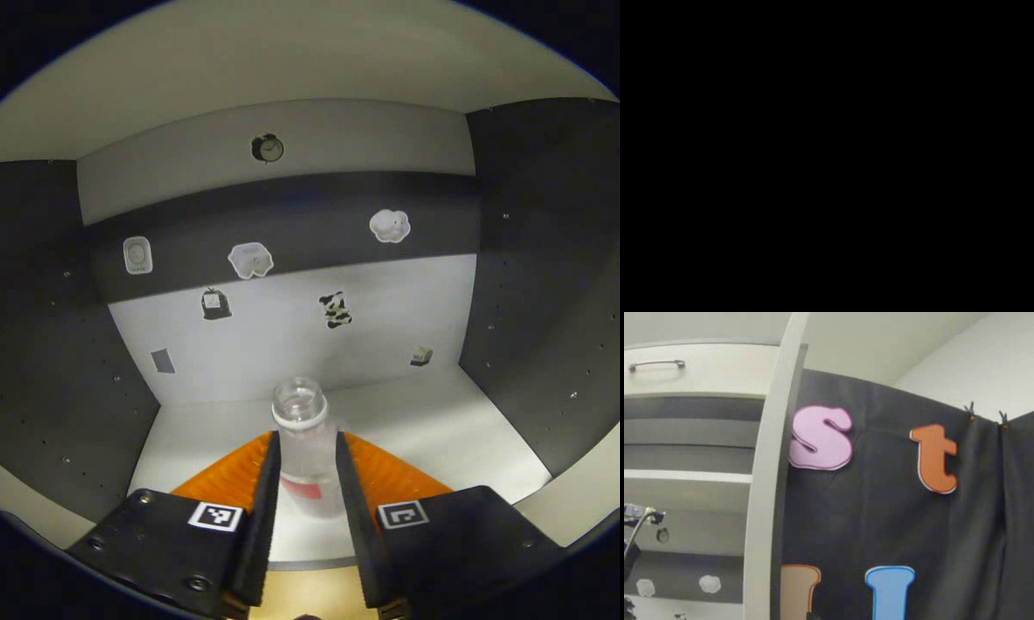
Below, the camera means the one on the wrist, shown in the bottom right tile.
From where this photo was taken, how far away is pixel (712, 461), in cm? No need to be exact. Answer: 67 cm
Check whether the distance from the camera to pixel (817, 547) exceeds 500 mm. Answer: Yes
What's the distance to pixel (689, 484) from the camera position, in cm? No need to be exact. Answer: 43 cm
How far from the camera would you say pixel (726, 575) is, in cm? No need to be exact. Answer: 58 cm
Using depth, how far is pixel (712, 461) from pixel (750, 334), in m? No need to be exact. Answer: 1.77 m
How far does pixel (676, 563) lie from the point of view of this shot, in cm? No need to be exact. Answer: 57 cm
